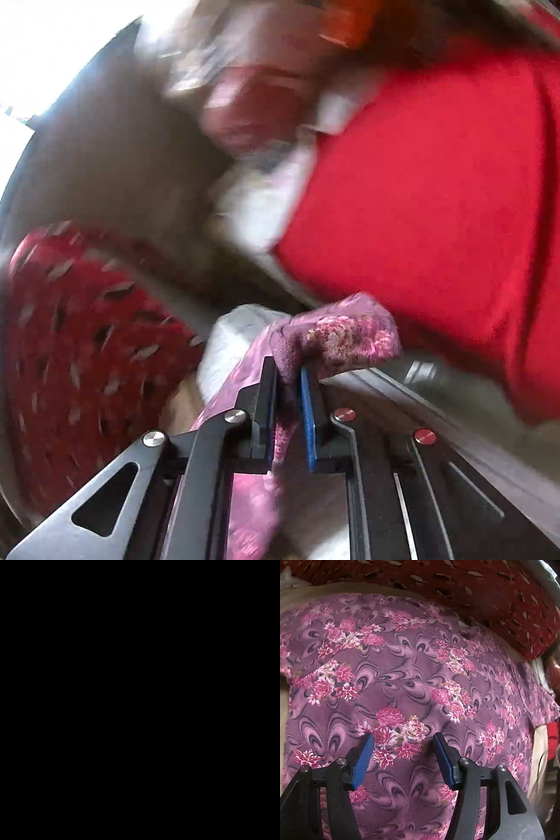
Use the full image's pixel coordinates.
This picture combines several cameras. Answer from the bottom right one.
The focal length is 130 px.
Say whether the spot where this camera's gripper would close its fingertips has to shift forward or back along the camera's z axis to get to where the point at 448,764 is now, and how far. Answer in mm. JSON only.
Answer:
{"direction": "back", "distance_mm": 50}

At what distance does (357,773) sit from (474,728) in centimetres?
14.1

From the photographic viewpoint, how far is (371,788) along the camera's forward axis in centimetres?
9.5

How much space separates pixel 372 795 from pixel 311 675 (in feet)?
0.45

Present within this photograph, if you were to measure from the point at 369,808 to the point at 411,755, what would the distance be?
0.227ft

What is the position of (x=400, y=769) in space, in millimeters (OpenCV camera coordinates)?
(-17, 65, 111)

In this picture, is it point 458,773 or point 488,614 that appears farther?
point 488,614

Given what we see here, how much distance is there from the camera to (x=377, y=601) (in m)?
0.18

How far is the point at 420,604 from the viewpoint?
0.21 meters

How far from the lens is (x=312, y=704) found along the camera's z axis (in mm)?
99

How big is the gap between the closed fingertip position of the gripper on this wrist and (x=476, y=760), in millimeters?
94

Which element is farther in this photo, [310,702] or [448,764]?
[310,702]

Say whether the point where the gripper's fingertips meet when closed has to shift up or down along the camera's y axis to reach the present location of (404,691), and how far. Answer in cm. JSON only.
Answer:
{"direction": "up", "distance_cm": 4.5}

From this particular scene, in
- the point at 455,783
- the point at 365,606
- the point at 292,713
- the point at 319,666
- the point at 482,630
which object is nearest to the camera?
the point at 455,783

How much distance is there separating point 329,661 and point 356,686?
4.8cm

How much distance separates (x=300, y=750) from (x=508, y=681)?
0.35 m

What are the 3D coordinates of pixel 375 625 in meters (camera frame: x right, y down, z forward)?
(-0.060, -0.105, 0.158)

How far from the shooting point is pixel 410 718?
0.433 feet

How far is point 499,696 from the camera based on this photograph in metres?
0.21

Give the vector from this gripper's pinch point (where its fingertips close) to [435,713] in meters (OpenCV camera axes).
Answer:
(0.031, -0.022, 0.014)

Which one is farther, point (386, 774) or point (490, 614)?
point (490, 614)

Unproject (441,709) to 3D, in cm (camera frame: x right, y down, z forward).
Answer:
(2.5, 1.1, 14.8)

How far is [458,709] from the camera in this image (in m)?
0.16

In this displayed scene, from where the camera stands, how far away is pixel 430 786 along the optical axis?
11.4cm

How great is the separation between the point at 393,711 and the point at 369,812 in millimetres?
105

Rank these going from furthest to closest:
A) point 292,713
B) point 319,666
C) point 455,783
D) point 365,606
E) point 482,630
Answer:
point 482,630
point 365,606
point 319,666
point 292,713
point 455,783

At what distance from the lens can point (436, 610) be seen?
21.8 centimetres
